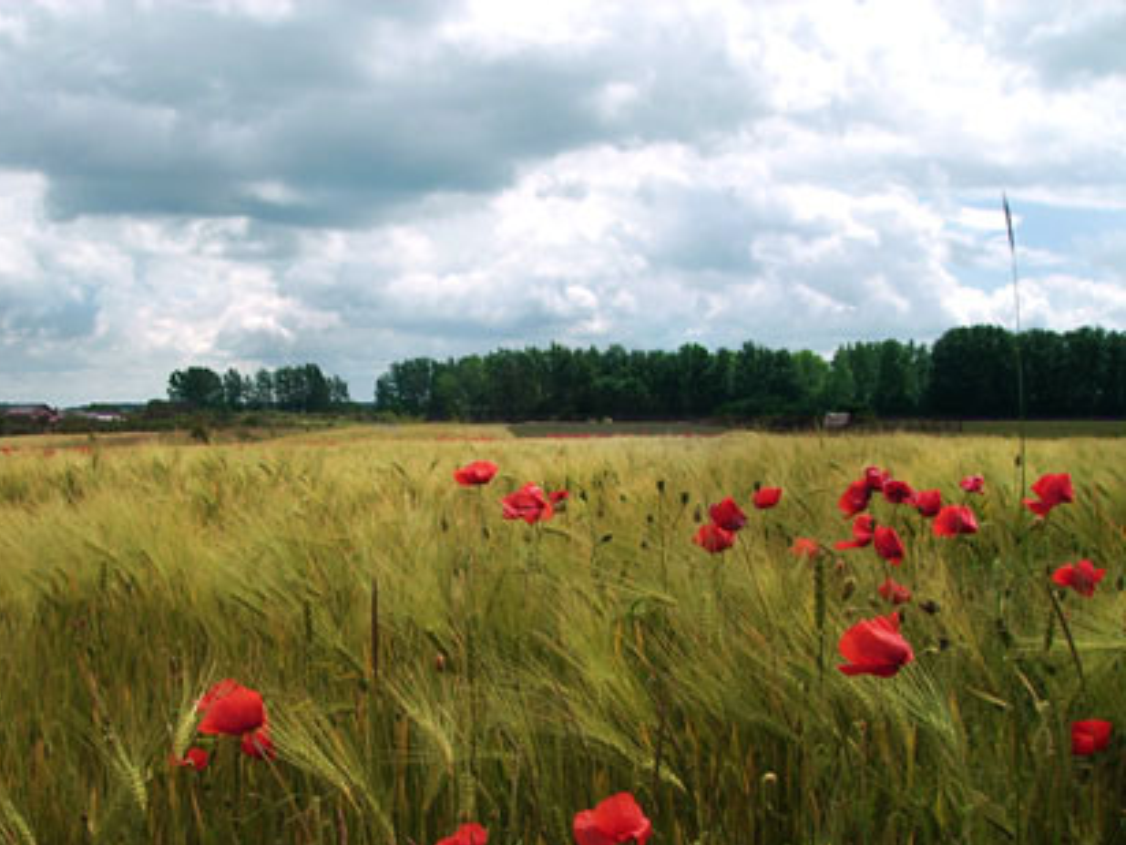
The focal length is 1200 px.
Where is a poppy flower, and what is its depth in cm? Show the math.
Position in the image: (610, 827)
Edges: (578, 840), (640, 813)
Size in the image = √((640 − 578)² + (840 − 813)²) = 68 px
Physical size ≈ 6.3 cm
Depth = focal length × physical size ÷ size in the image = 1200 × 6.3 ÷ 68 = 111.2 cm
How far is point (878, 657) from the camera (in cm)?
110.7
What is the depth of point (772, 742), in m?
1.119
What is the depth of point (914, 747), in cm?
111.4
